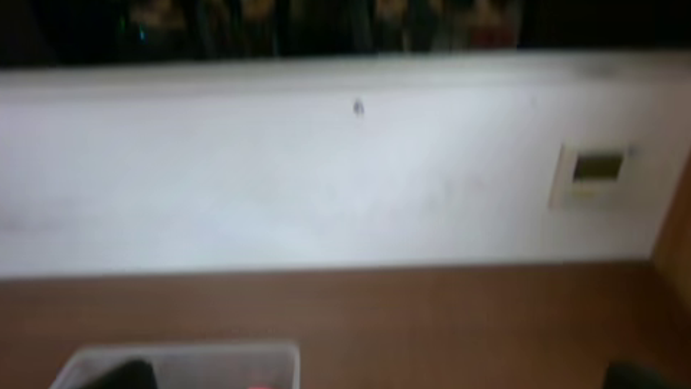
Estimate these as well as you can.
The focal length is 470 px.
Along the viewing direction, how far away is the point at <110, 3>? Estimated at 70.0 cm.
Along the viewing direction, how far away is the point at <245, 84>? Estimated at 74.0 cm.
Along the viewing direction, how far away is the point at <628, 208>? Estimated at 84.5 cm.
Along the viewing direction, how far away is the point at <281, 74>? Estimated at 73.4 cm.
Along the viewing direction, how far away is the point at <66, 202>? Estimated at 86.0 cm.
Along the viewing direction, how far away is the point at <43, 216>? Estimated at 87.8 cm.
